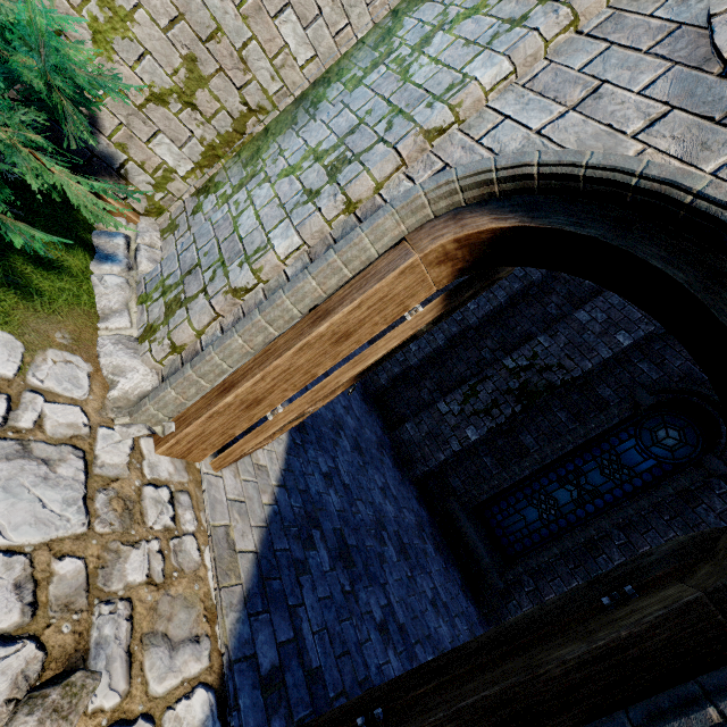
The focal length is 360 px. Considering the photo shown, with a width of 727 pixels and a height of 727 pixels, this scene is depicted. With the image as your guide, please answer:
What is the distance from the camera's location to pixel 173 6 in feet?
9.02

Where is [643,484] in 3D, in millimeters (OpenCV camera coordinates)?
(4477, 1934, 5812)

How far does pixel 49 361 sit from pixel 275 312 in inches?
53.7

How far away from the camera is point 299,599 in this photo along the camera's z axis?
2.61 m

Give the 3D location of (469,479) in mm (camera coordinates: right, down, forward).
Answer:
(1935, 2121, 6621)

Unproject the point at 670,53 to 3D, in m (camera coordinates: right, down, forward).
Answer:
(1.38, -1.39, 1.63)

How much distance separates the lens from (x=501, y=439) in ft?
21.8

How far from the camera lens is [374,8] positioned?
3.22 metres

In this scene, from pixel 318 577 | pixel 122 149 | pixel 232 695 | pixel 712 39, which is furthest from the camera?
pixel 122 149

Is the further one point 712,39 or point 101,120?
point 101,120

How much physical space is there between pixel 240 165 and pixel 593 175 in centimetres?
309

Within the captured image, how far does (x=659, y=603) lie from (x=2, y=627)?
2.23 m

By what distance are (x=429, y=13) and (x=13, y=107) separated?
128 inches

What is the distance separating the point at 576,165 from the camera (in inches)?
58.9

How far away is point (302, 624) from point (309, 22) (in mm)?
4762

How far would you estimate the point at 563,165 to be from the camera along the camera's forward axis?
153 centimetres

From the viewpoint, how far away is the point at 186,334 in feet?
7.97

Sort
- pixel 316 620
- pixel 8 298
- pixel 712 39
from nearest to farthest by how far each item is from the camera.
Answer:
pixel 712 39
pixel 8 298
pixel 316 620

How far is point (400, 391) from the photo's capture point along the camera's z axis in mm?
7984

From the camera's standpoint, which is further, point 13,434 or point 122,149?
point 122,149

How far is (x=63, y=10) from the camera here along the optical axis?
8.41ft

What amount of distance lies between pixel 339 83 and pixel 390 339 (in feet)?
8.05

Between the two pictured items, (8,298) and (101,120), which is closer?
(8,298)
